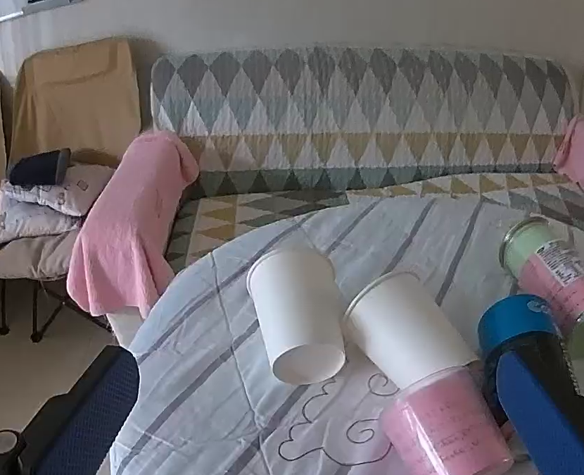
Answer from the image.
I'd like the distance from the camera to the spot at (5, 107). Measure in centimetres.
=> 135cm
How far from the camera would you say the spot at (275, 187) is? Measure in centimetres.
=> 139cm
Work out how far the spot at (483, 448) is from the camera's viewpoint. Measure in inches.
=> 8in
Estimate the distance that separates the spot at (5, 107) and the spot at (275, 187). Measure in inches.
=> 44in
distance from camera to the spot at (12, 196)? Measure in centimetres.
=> 114cm
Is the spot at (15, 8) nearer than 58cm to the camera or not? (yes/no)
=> no
